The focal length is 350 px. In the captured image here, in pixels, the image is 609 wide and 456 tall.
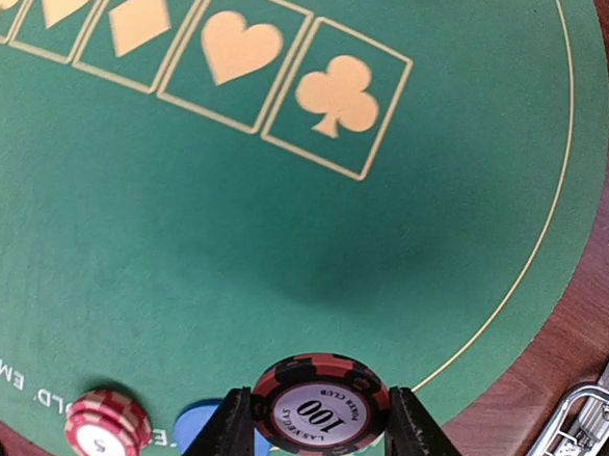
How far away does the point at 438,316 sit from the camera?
0.15m

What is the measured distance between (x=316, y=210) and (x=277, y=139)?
31 mm

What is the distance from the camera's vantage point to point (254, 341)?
144 millimetres

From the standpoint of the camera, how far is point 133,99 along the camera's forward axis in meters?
0.12

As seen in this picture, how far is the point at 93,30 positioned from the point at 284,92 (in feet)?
0.29

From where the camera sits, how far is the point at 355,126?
133 millimetres

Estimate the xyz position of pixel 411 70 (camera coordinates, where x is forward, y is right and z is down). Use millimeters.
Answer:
(131, 44, -65)

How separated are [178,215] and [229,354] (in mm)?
63

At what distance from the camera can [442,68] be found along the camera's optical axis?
0.13 metres

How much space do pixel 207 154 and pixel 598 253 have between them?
0.716 ft

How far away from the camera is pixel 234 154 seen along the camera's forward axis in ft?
0.43

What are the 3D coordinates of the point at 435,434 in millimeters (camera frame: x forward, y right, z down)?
(66, 29, 46)

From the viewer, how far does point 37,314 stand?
13.3 centimetres

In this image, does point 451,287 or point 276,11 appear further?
point 451,287

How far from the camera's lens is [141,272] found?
0.14 meters

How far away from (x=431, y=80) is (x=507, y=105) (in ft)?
0.13

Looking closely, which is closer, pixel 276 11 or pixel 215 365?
pixel 276 11

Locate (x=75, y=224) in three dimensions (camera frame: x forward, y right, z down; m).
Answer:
(0.128, -0.098, -0.001)

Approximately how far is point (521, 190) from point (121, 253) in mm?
181

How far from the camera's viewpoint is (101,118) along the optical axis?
123mm
